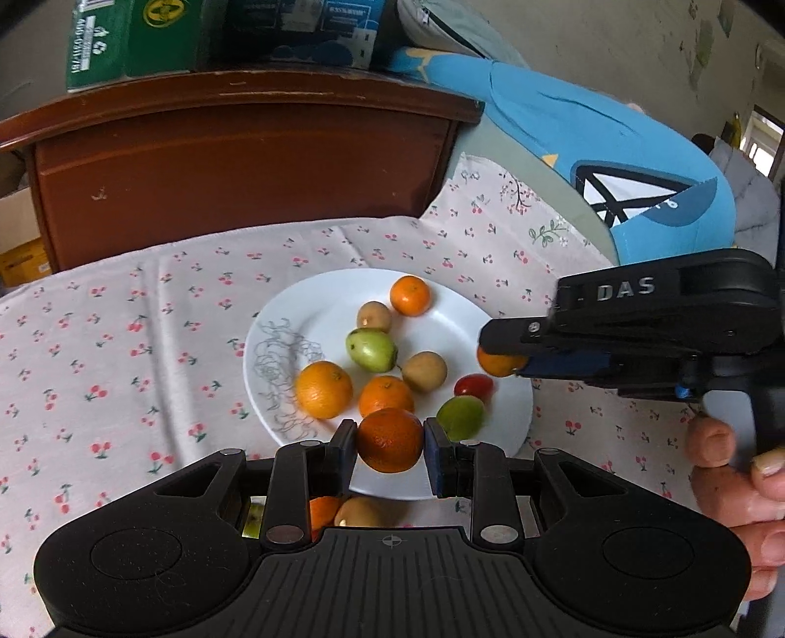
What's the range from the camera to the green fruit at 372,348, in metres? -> It's roughly 0.238 m from the lens.
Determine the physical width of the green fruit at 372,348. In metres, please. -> Best guess: 0.035 m.
